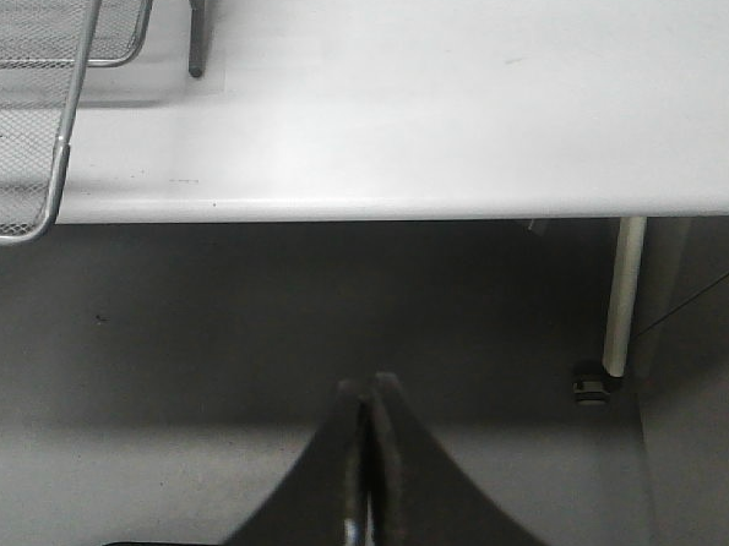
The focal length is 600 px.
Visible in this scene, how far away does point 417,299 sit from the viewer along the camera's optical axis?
1.20 m

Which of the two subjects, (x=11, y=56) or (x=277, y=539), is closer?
(x=277, y=539)

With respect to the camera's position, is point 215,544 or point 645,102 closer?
point 645,102

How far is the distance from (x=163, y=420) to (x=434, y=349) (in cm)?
52.2

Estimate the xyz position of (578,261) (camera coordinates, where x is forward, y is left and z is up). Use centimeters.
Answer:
(121.8, -43.0, 2.4)

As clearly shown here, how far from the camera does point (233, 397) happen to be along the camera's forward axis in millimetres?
1137

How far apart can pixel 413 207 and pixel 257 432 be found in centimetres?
80.4

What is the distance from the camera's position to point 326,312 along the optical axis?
1.19m

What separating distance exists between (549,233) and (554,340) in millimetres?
226

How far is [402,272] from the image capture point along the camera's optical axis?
1221 mm

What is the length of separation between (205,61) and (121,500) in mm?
880

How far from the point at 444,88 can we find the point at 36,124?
1.007 ft

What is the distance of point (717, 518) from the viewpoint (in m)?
0.76

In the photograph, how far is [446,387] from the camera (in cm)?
113.9

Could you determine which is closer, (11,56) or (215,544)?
(11,56)

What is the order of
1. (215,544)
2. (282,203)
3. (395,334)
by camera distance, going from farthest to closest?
(395,334)
(215,544)
(282,203)

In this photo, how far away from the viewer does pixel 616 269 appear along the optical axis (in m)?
0.95

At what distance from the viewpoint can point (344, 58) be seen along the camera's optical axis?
46.8 centimetres

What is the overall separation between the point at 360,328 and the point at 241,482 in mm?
351

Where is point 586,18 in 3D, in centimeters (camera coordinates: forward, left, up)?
(47.7, -17.5, 20.1)

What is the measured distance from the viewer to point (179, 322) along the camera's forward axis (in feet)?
3.90

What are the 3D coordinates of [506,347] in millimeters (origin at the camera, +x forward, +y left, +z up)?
(1163, -272, -142)

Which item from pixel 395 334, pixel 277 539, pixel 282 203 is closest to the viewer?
pixel 277 539
